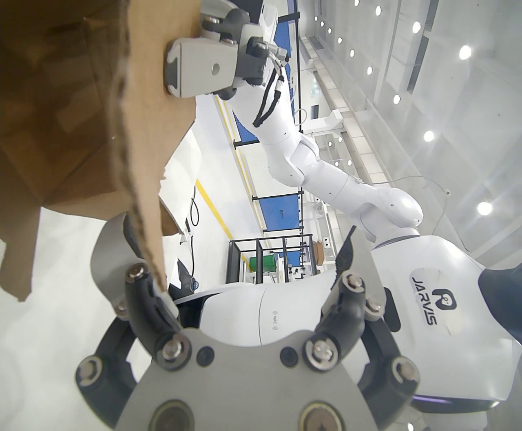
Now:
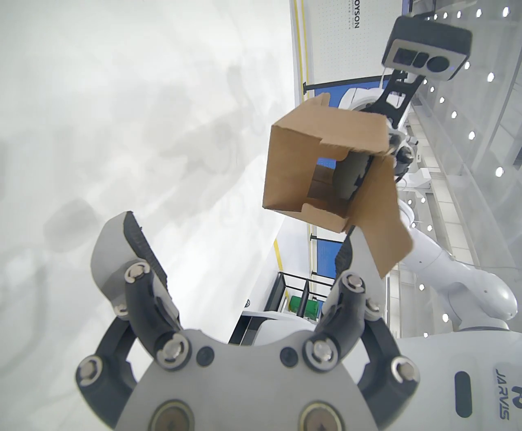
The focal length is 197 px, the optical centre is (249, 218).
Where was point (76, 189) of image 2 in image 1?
out of view
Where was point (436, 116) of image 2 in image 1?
[338, 58]
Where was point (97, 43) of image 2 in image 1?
out of view
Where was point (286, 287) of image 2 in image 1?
[241, 252]
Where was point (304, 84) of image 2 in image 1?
hidden
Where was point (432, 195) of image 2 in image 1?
[346, 133]
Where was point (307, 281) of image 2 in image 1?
[259, 239]
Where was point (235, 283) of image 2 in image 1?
hidden
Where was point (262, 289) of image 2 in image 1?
[218, 263]
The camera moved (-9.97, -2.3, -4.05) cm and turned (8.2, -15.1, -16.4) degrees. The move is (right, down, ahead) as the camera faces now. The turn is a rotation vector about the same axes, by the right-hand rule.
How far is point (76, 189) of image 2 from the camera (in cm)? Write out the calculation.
In image 1: out of view, so can't triangulate
Depth ~ 12.7 cm
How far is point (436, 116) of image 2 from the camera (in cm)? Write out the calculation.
In image 1: (338, 58)
Lens distortion: too large to triangulate
Depth ~ 483.2 cm
